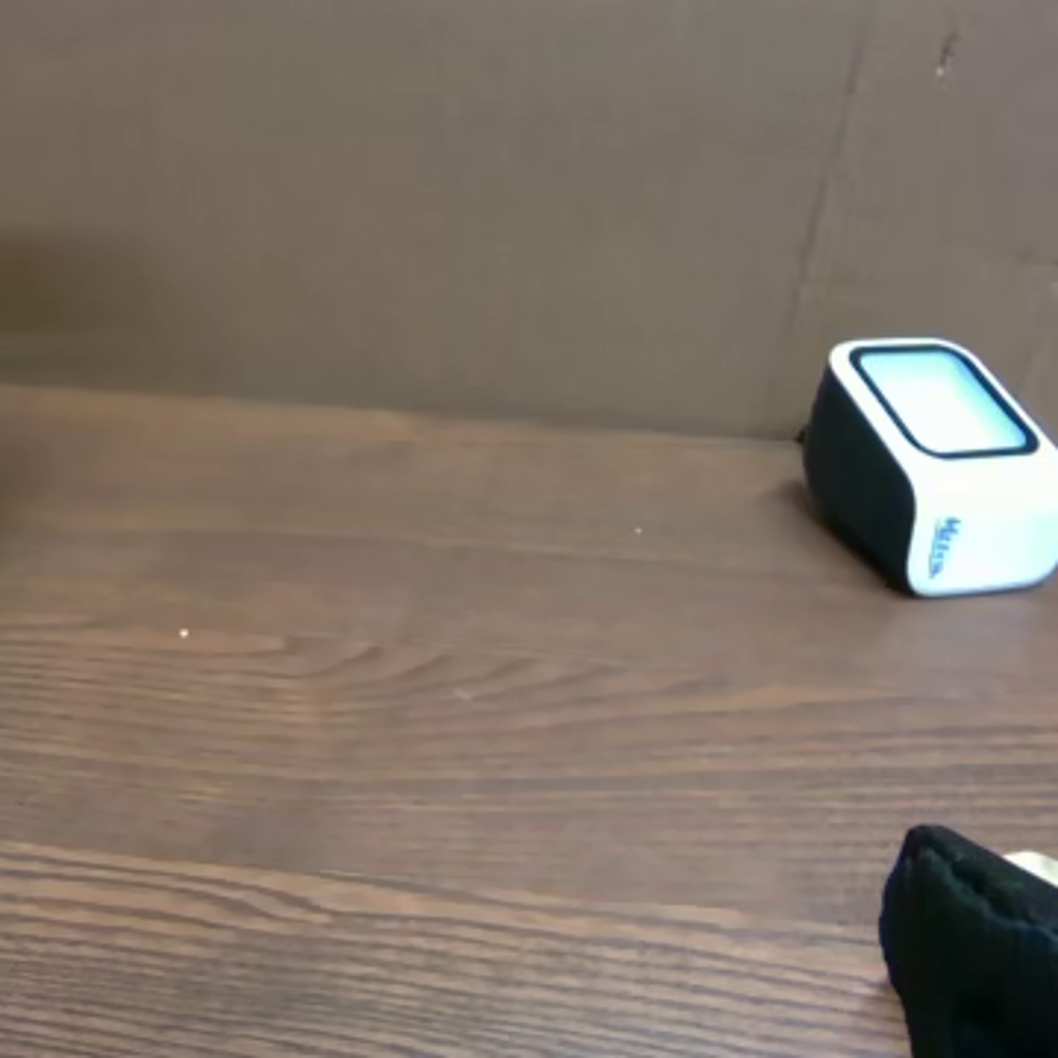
### Find the true width of the white barcode scanner at column 938, row 474.
[a] 5.7 in
[b] 4.0 in
[a]

### In this picture, how far from the camera is the white barcode scanner at column 938, row 474?
[a] 17.0 in
[b] 8.6 in
[a]

